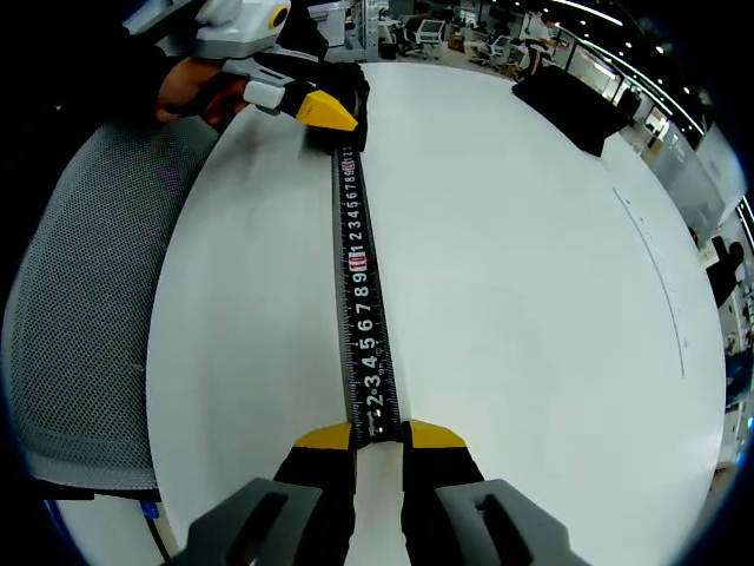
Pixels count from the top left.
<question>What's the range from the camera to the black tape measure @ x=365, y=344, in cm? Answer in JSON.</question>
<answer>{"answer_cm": 12.0}</answer>
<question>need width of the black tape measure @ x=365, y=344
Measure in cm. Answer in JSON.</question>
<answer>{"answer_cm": 2.3}</answer>
